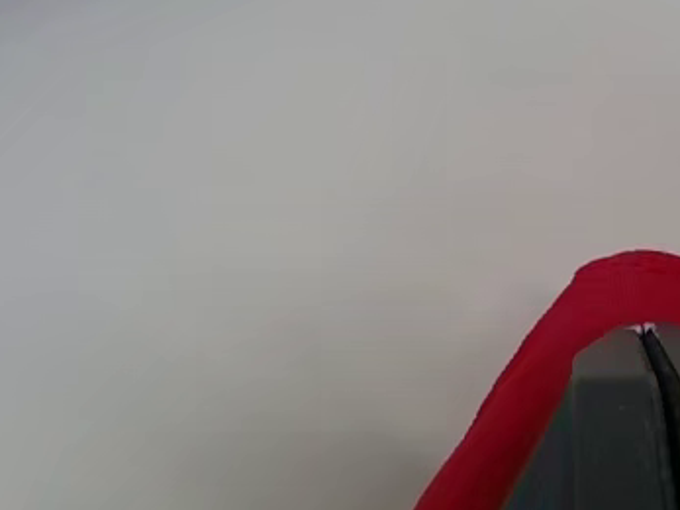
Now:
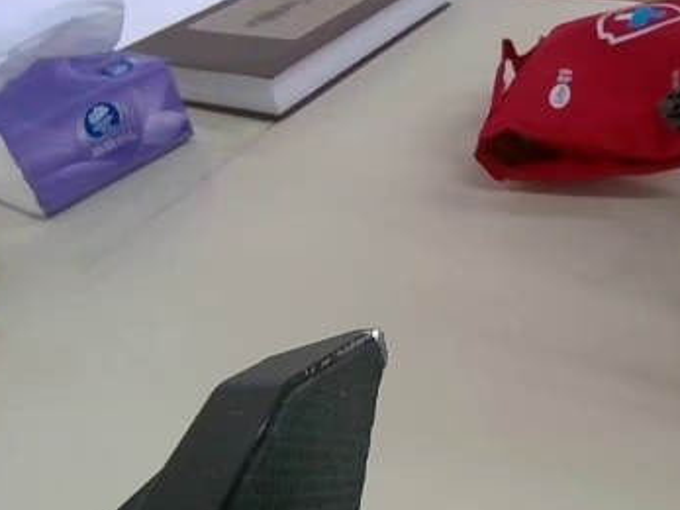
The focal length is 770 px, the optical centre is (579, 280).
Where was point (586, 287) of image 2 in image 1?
out of view
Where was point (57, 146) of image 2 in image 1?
out of view
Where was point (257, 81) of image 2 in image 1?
out of view
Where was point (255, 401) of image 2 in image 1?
on the gripper
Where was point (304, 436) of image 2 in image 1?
on the gripper
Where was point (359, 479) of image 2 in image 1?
on the gripper
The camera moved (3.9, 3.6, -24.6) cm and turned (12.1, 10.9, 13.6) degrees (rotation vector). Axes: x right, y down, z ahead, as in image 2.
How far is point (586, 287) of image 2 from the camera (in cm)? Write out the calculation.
Match in image 1: out of view, so can't triangulate
Estimated depth ≈ 39.5 cm
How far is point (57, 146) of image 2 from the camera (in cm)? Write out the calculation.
Match in image 1: out of view, so can't triangulate
Estimated depth ≈ 47.3 cm
